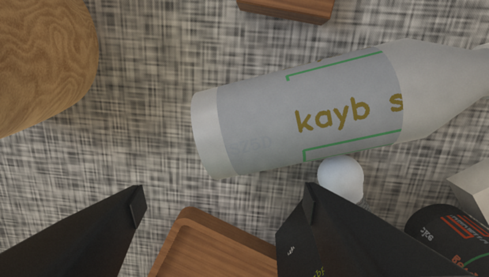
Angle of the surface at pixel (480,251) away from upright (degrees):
0°
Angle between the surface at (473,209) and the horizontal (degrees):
90°
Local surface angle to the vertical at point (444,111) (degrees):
60°
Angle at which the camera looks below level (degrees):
73°
